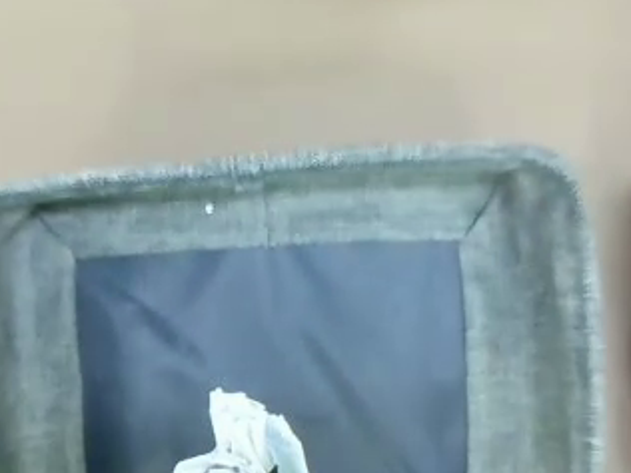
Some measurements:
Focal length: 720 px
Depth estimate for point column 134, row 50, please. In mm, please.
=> 391 millimetres
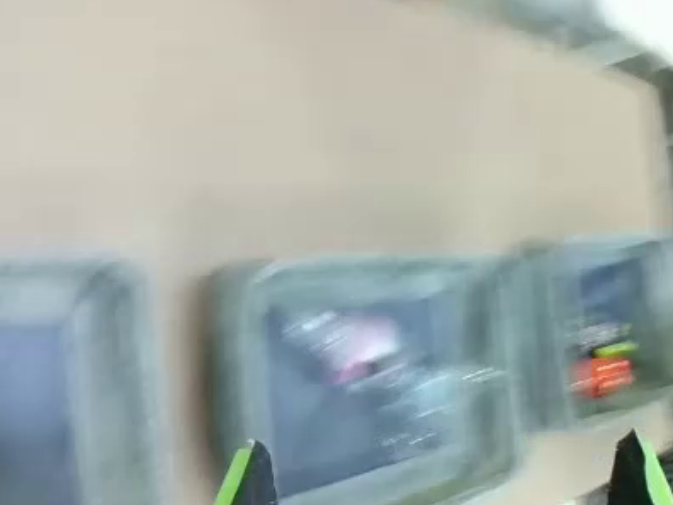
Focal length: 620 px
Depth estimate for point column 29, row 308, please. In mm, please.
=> 397 millimetres
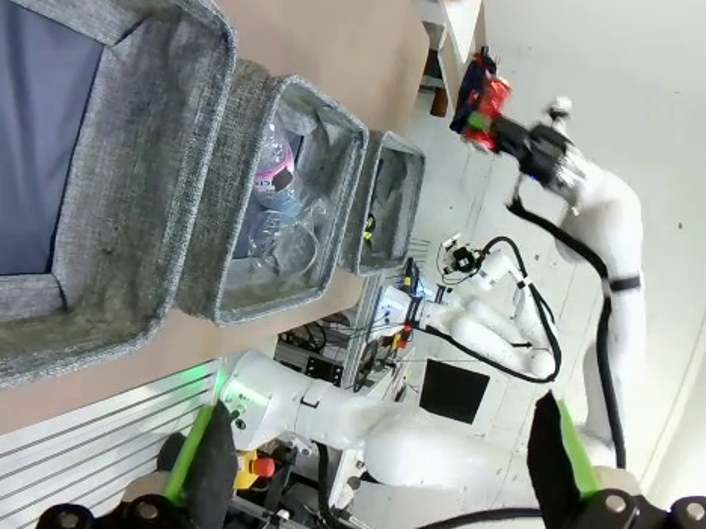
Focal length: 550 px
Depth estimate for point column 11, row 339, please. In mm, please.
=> 282 millimetres
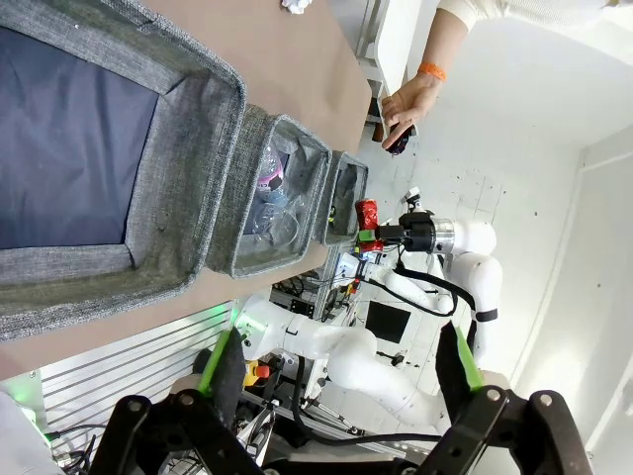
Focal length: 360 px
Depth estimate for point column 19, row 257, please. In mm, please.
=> 220 millimetres
